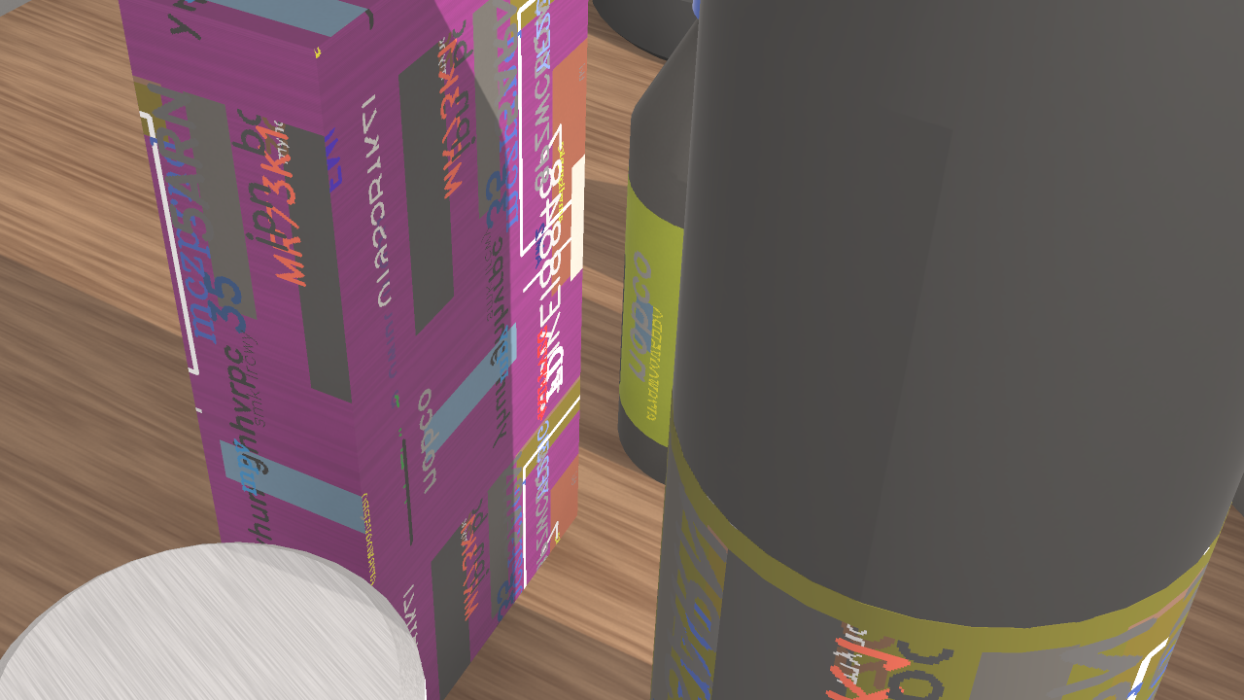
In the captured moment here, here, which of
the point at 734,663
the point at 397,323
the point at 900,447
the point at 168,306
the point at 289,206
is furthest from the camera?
the point at 168,306

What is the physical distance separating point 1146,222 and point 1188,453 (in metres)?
0.04

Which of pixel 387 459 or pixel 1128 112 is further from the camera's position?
pixel 387 459

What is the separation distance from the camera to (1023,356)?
187 millimetres

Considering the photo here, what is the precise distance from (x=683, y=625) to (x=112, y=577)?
0.334ft

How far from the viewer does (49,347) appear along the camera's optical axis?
1.618 ft

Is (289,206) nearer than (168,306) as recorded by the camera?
Yes

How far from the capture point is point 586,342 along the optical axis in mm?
504

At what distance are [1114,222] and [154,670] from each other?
6.82 inches

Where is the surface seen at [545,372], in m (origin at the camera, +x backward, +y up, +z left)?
(-0.388, -0.006, 0.019)

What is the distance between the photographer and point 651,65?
0.64m

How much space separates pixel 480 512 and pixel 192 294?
10.2cm

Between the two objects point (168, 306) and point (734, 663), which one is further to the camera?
point (168, 306)

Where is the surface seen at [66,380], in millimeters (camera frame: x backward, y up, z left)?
(-482, -9, 169)

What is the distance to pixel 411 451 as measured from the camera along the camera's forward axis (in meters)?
0.33

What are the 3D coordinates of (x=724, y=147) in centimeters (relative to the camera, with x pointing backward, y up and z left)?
(-20.1, 2.6, -1.3)

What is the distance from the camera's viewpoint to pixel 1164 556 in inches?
8.60

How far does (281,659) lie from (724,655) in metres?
0.07

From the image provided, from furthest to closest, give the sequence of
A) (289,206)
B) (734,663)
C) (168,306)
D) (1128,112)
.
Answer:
(168,306) → (289,206) → (734,663) → (1128,112)

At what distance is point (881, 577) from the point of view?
21.7 centimetres

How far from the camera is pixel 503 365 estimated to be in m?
0.36

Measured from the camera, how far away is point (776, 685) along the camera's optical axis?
0.24 metres

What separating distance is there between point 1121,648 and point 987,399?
59 mm
